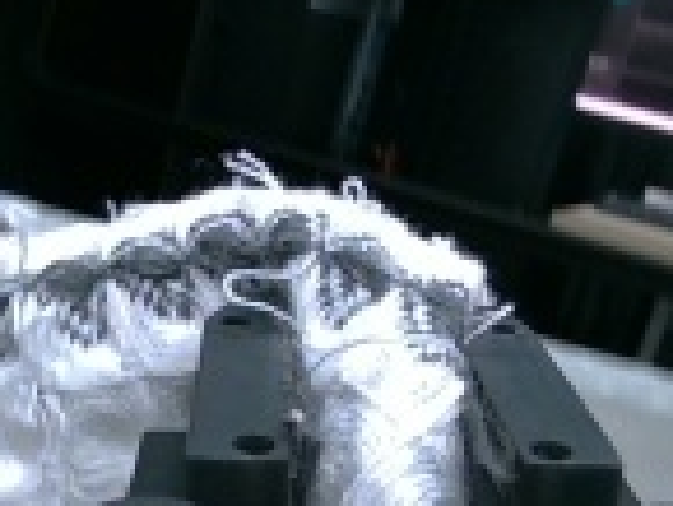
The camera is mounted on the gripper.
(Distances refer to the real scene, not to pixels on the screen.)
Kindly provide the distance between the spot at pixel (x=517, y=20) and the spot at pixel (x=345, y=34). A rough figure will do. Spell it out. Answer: Forty-three centimetres.
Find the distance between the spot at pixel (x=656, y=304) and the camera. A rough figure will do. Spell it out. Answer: One hundred seventy centimetres.
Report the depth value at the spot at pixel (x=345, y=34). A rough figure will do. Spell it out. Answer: Two hundred fifteen centimetres.
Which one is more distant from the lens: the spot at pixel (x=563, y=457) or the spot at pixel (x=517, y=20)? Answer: The spot at pixel (x=517, y=20).
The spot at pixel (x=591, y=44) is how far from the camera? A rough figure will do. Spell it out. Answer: One hundred sixty-five centimetres.
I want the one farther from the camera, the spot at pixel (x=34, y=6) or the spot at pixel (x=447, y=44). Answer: The spot at pixel (x=447, y=44).
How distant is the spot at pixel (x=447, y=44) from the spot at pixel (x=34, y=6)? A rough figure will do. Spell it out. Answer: Eighty-eight centimetres.
